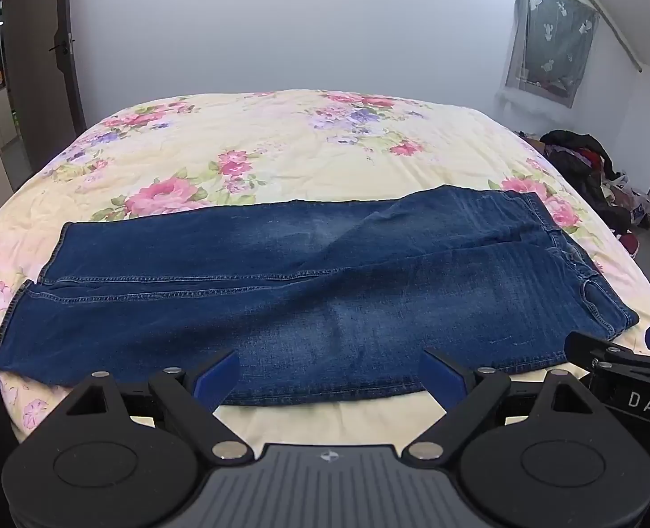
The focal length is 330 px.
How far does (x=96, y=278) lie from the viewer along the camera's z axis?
0.422m

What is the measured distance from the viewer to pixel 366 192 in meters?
0.635

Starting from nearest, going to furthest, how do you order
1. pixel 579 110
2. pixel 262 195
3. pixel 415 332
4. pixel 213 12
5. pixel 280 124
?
1. pixel 415 332
2. pixel 262 195
3. pixel 280 124
4. pixel 213 12
5. pixel 579 110

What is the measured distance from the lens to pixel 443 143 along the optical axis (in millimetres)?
862

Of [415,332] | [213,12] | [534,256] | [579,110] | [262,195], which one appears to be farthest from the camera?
[579,110]

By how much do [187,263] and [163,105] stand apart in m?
0.979

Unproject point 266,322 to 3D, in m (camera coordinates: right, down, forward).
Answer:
(-0.070, 0.069, 0.386)

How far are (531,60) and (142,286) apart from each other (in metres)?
3.026

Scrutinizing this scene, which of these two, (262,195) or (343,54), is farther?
(343,54)

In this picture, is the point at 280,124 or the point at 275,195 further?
the point at 280,124

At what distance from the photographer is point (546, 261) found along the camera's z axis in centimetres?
46.3

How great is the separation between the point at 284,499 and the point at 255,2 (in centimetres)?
235.4

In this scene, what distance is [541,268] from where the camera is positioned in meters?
0.452

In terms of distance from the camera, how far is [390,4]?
1.677 metres

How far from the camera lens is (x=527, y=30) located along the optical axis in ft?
5.809

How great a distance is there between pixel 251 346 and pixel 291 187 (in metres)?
0.362

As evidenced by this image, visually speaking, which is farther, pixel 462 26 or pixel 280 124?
pixel 462 26

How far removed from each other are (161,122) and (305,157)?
0.578m

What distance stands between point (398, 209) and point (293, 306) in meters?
0.291

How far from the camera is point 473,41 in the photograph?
1.867 meters

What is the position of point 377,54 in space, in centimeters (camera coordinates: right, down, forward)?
(34.9, -142.7, 191.2)

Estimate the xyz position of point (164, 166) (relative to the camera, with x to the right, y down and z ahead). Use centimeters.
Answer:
(-37.8, -23.1, 69.3)

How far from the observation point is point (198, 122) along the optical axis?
36.08 inches
